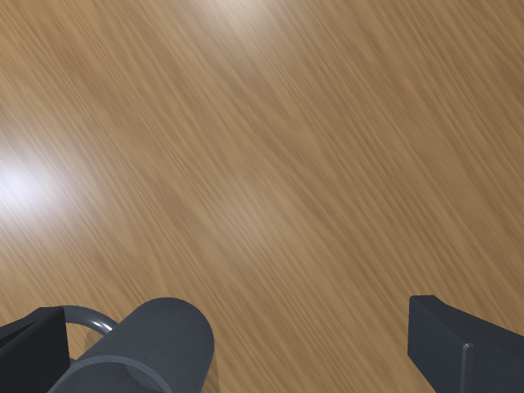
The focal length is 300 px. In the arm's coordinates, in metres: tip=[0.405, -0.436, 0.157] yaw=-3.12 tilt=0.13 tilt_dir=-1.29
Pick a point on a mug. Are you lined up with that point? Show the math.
Mug: pixel (145, 345)
Going straight down, the gripper lands at: (254, 257)
Error right in the image ~ -0.051 m
Error up in the image ~ -0.027 m
Image right, in the arm's axes = (cos(yaw), sin(yaw)) = (cos(-3.12), sin(-3.12)) = (-1.000, -0.022)
Image up, in the arm's axes = (-sin(yaw), cos(yaw)) = (0.022, -1.000)
Move = error right * image right + error up * image up = -0.051 * (-1.000, -0.022) + (-0.027) * (0.022, -1.000) = (0.050, 0.028) m
New position = tip + move = (0.405, -0.436) + (0.050, 0.028) = (0.455, -0.408) m
Length of the move = sqrt(0.050**2 + 0.028**2) = 0.057 m
Lined up (within 0.02 m)? 0.057 >= 0.02, so no
